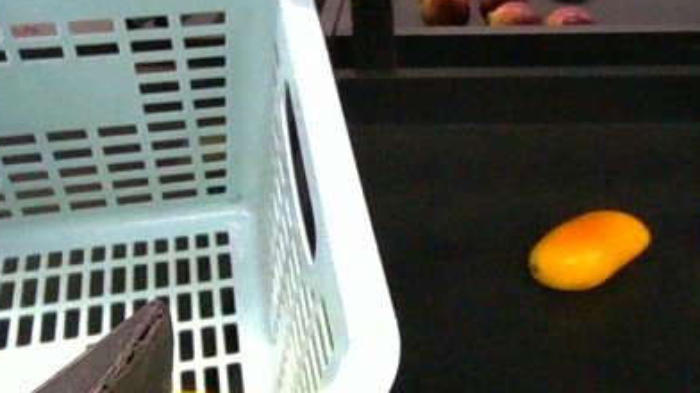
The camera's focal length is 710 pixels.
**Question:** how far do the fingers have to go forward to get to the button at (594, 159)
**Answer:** not in the image

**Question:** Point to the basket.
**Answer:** (315, 272)

